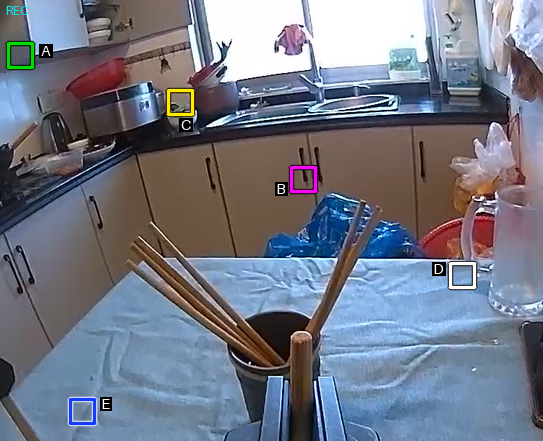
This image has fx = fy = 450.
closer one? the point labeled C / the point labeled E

the point labeled E

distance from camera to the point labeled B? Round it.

161 centimetres

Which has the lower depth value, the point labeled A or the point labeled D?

the point labeled D

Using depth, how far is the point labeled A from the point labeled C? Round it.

88 centimetres

